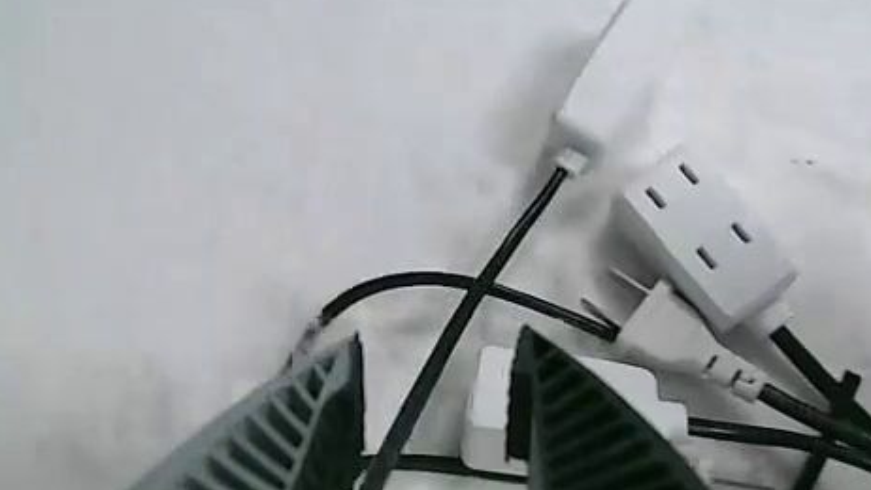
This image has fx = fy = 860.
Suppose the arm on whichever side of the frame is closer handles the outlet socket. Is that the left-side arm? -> no
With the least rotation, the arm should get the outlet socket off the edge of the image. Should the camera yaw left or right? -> left
